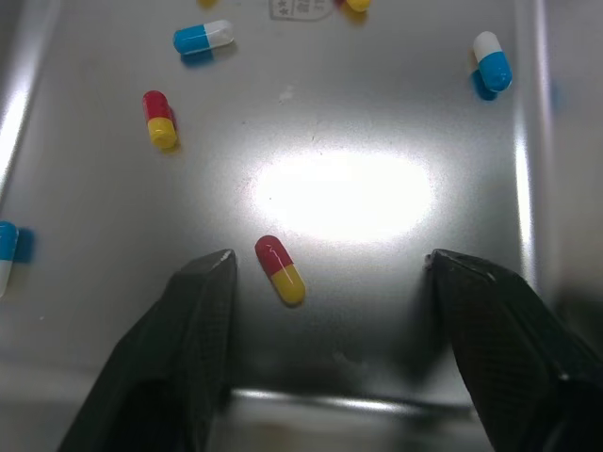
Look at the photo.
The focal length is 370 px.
Operator: How much distance separates the camera from the blue-white capsule located at column 493, row 63 (mm)?
Robot: About 115mm.
Operator: Please give distance of the blue-white capsule located at column 493, row 63 from the pinched capsule located at column 157, row 112. (in mm)
Robot: About 105mm.
Operator: I'd like the real length of the pinched capsule located at column 157, row 112, please. (in mm)
Robot: About 19mm.
Operator: Could you estimate how far the pinched capsule located at column 157, row 112 is from the camera (mm)?
Robot: About 112mm.
